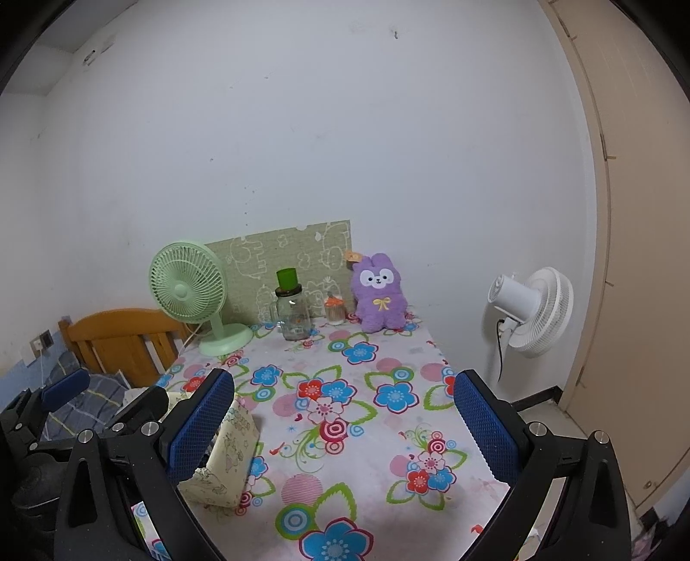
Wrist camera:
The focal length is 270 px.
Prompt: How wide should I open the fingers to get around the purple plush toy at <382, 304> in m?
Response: 0.125 metres.

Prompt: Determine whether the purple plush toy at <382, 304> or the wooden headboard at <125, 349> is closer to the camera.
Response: The purple plush toy.

